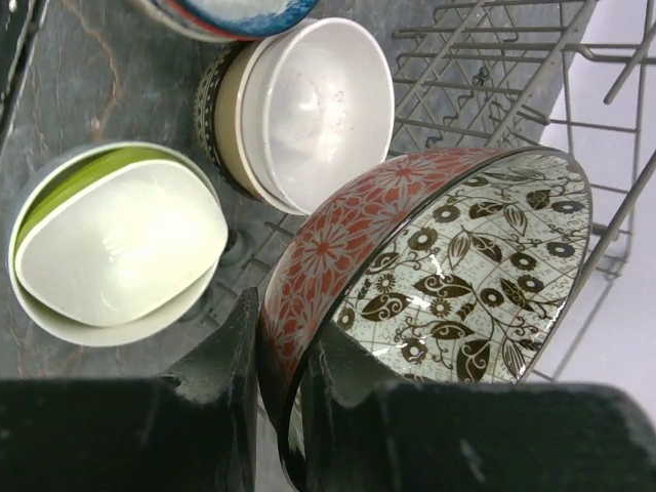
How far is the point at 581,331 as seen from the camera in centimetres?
70.1

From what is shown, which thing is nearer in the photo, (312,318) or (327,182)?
(312,318)

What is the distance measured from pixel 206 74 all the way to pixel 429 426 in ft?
0.871

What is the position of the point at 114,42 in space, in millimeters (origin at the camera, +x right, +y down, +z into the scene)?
(-128, -122, 253)

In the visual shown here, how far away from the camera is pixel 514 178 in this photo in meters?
0.141

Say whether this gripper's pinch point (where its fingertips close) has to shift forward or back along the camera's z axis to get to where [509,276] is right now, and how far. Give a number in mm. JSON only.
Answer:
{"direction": "forward", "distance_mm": 22}

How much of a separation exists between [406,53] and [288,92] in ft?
0.685

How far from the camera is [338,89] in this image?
0.957ft

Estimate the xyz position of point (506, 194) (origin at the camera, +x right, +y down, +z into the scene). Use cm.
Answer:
(5.7, -1.7, 14.9)

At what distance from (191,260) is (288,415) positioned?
188 mm

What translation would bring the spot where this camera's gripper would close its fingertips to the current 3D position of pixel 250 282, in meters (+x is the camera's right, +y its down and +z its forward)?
(-0.054, 0.015, 0.244)

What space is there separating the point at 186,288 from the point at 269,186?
0.295 ft

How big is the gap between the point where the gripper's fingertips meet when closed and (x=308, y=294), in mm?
50

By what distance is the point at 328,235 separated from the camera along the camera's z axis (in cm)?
10.6

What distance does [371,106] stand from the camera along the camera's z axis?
0.288 metres

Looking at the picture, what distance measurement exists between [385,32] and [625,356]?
0.568 metres

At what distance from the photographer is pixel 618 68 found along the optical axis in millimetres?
729

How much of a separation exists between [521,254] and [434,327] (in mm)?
43

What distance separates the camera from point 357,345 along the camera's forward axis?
96mm

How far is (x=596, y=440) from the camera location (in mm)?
33

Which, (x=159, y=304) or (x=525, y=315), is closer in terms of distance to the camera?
(x=525, y=315)

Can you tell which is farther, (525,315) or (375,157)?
(375,157)

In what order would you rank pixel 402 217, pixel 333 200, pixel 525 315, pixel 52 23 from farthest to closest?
pixel 52 23
pixel 525 315
pixel 333 200
pixel 402 217

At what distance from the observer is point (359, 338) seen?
0.173 metres

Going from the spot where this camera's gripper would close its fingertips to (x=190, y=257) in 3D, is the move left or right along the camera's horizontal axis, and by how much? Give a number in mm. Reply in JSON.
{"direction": "left", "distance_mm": 69}

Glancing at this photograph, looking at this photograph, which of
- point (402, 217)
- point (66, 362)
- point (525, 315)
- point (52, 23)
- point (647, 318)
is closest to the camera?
point (402, 217)

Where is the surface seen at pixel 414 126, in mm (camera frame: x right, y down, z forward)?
(92, -129, 490)
